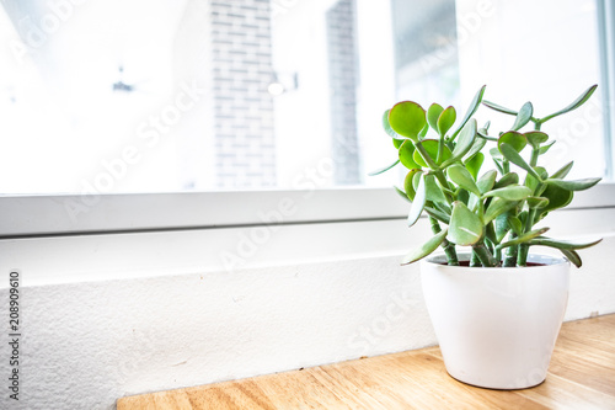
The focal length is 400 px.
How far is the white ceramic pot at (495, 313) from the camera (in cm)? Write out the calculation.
Edges: (422, 292), (569, 292)
Actual size ≈ 19.4 cm
Size in the image = 569 - 422 = 147 px
Distance = focal length · actual size / size in the image = 400 · 19.4 / 147 = 52.8 cm
